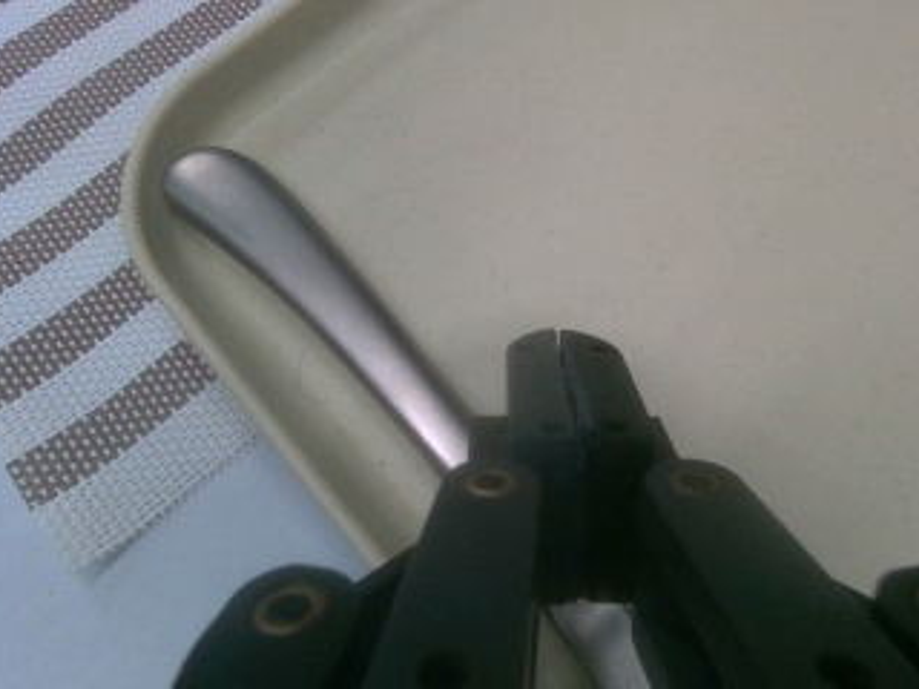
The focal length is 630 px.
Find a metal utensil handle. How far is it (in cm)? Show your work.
Location: (225, 193)
Endpoints: (308, 322), (357, 273)
Size in pixels = √((357 − 308)² + (322 − 273)²) = 69 px
Actual size ≈ 1.4 cm
Depth = focal length × actual size / size in pixels = 630 × 1.4 / 69 = 12.8 cm
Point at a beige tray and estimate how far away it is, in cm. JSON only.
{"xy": [773, 190], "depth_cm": 12.7}
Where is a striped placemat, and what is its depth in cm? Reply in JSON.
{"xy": [30, 78], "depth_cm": 14.4}
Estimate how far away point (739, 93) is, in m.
0.13
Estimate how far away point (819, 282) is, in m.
0.12
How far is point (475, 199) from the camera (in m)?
0.13
